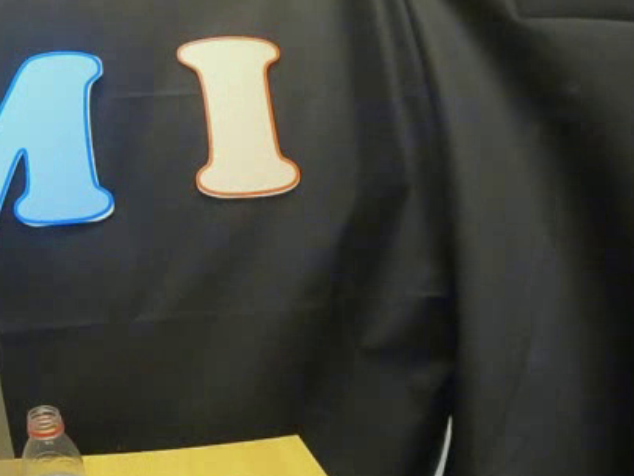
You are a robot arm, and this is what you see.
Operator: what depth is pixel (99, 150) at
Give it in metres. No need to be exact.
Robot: 0.67m.
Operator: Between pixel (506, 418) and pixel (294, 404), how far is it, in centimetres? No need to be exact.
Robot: I get 36cm.
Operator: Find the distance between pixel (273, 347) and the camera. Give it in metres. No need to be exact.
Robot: About 0.79m from the camera.
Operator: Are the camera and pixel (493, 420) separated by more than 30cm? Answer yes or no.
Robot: Yes
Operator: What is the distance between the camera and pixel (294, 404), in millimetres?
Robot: The depth is 809mm.
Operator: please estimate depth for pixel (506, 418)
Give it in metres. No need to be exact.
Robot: Its depth is about 0.72m.
